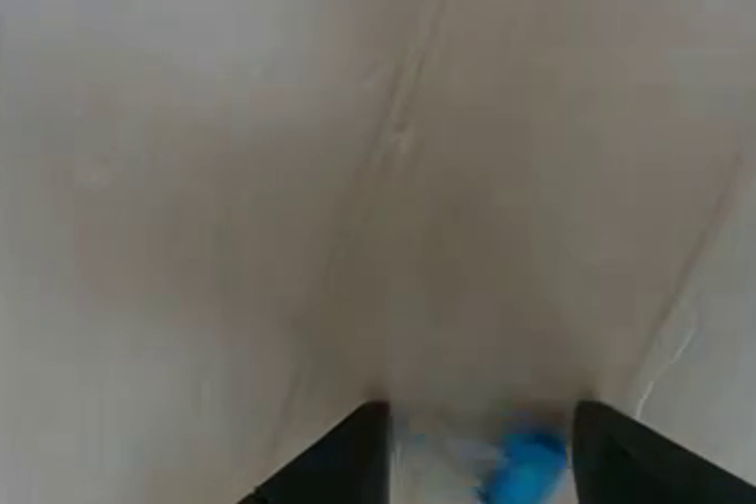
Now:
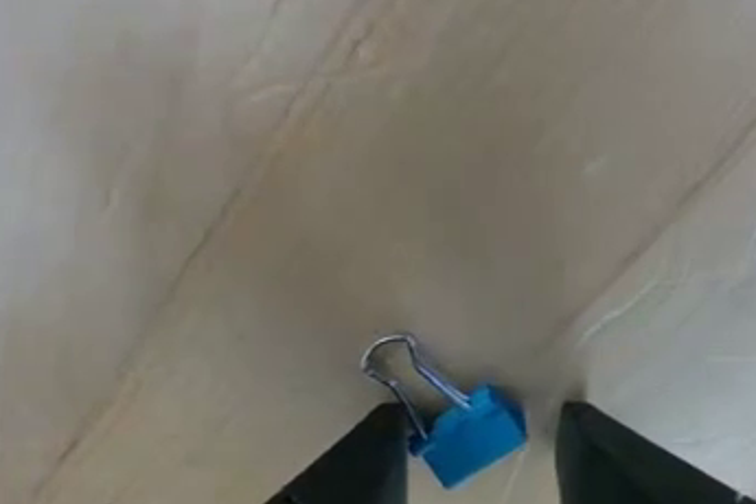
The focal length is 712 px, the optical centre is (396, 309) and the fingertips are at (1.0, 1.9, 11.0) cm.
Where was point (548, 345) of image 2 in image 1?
[618, 397]
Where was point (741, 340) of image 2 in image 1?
out of view
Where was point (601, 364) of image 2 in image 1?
[673, 408]
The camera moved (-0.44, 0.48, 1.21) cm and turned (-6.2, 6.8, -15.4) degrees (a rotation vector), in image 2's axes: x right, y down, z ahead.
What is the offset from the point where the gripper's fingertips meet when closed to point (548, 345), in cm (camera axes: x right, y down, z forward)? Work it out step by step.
In image 1: (618, 397)
Lens distortion: small
With the camera's turn undone = (618, 397) rotated by (6.2, -6.8, 15.4) degrees = (507, 362)
Parallax in x = 507 − 548 = -41 px
Pixels from centre = 507 − 396 = 111 px
Depth = (focal length × move right − pixels from centre × move ahead) ÷ parallax = (712 × (-0.44) − 111 × 1.21) ÷ (-41) = (-313.28 − 134.31) ÷ (-41) = -447.59 ÷ (-41) = 10.9 cm
Right of the camera = (x − centre x) × depth ÷ focal length = (548 − 396) × 10.9 ÷ 712 = 2.3 cm
Down from the camera = (y − centre y) × depth ÷ focal length = (345 − 309) × 10.9 ÷ 712 = 0.6 cm
From the fingertips = (right, down, depth) − fingertips = (2.3, 0.6, 10.9) − (1.0, 1.9, 11.0) = (1.3, -1.3, -0.1) cm
Is that point where the fingertips would close? maybe
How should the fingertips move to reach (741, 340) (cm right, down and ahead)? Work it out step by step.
In image 1: out of view, so can't triangulate
Estimated depth ≈ 9.9 cm
Right of the camera = (x − centre x) × depth ÷ focal length = (741 − 396) × 9.9 ÷ 712 = 4.8 cm
Down from the camera = (y − centre y) × depth ÷ focal length = (340 − 309) × 9.9 ÷ 712 = 0.4 cm
From the fingertips = (right, down, depth) − fingertips = (4.8, 0.4, 9.9) − (1.0, 1.9, 11.0) = (3.8, -1.5, -1.1) cm
Is that point where the fingertips would close? maybe
